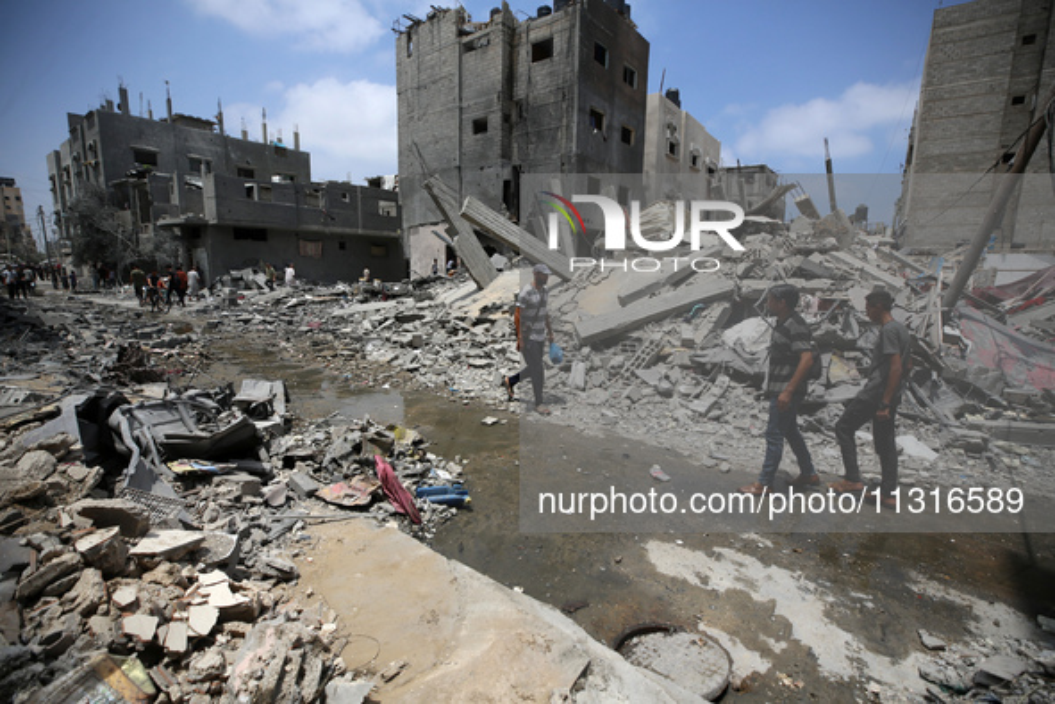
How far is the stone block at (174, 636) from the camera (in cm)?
184.6
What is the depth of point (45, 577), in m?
1.922
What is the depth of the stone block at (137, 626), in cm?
182.6
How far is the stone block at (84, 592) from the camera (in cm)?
192.9
